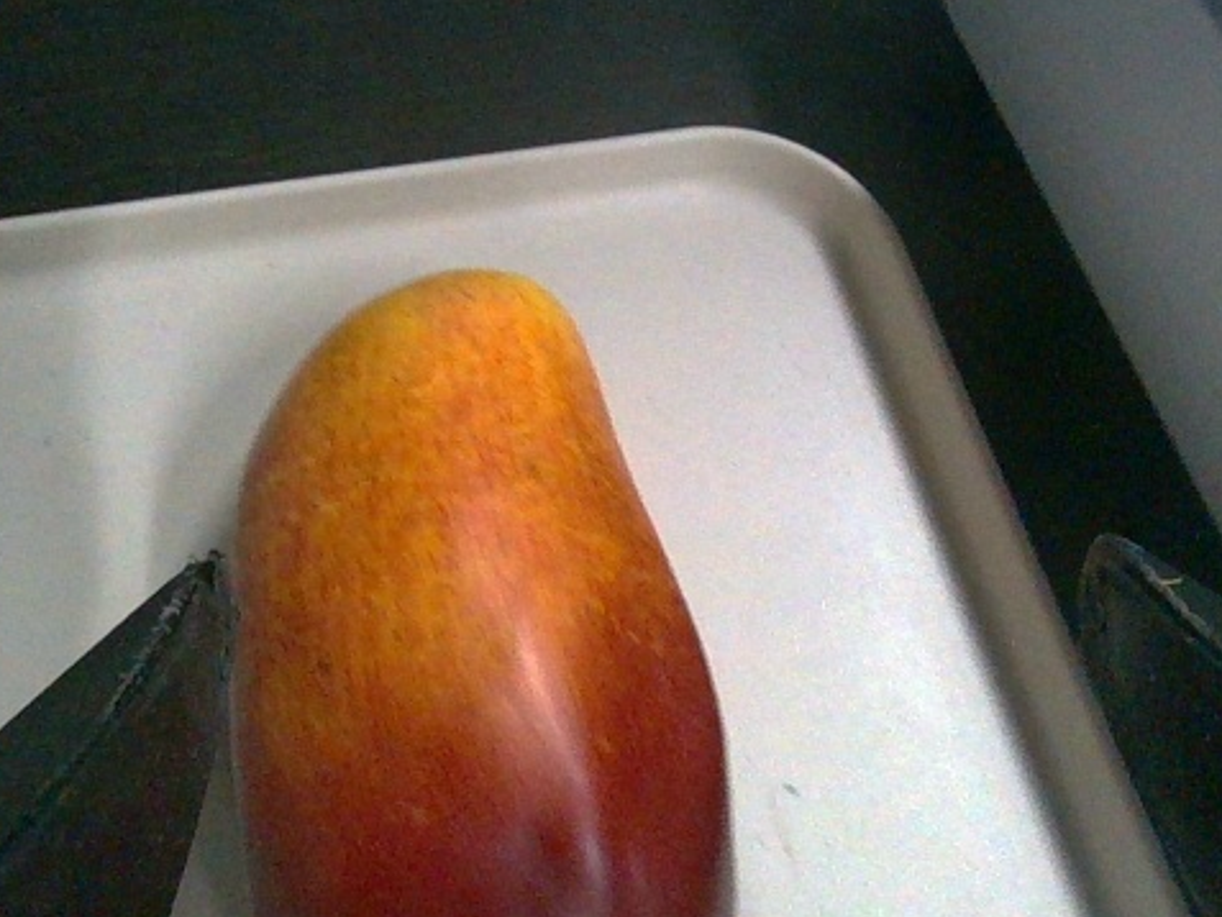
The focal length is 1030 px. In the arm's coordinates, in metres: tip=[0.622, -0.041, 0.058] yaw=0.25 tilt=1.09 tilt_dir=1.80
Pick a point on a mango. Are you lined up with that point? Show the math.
Mango: pixel (480, 731)
Going straight down, the gripper lands at: (634, 658)
Error right in the image ≈ -0.017 m
Error up in the image ≈ -0.009 m
Image right, in the arm's axes = (cos(yaw), sin(yaw)) = (cos(0.25), sin(0.25)) = (0.969, 0.247)
Image up, in the arm's axes = (-sin(yaw), cos(yaw)) = (-0.247, 0.969)
Move = error right × image right + error up × image up = -0.017 × (0.969, 0.247) + (-0.009) × (-0.247, 0.969) = (-0.014, -0.013) m
New position = tip + move = (0.622, -0.041) + (-0.014, -0.013) = (0.608, -0.054) m
Distance to move = √((-0.014)² + (-0.013)²) = 0.019 m
Lined up (within 0.02 m)? 0.019 < 0.02, so yes
